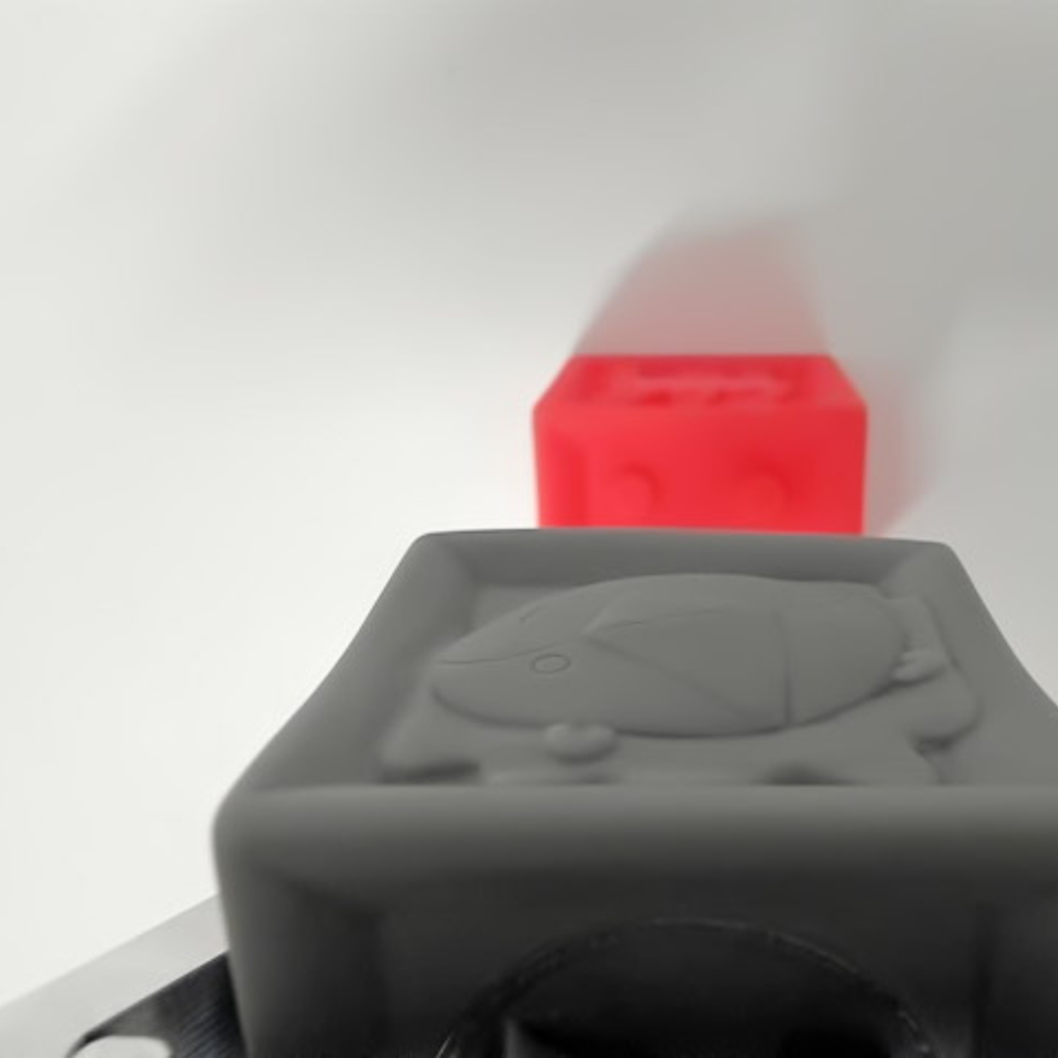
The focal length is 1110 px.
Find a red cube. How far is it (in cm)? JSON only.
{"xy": [684, 441], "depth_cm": 17.9}
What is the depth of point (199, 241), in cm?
22.1
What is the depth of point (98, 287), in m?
0.224
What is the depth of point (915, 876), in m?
0.071
